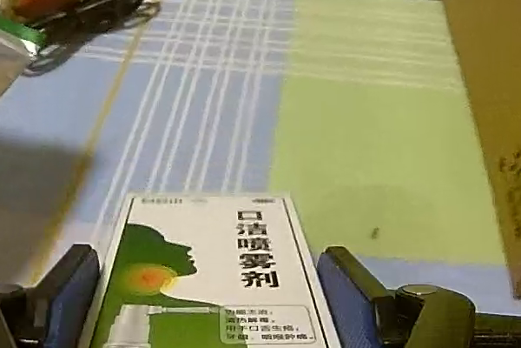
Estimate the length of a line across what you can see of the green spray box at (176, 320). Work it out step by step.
Real size ≈ 4.4 cm
Endpoints: (87, 319), (332, 324)
Size in pixels = √((332 − 87)² + (324 − 319)²) = 245 px
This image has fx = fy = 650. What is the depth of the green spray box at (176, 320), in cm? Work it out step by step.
Depth = focal length × real size ÷ size in pixels = 650 × 4.4 ÷ 245 = 11.7 cm
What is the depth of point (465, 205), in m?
0.237
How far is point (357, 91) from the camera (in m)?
0.288
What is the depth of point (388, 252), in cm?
22.3
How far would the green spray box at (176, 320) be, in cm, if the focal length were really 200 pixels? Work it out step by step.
Depth = focal length × real size ÷ size in pixels = 200 × 4.4 ÷ 245 = 3.6 cm
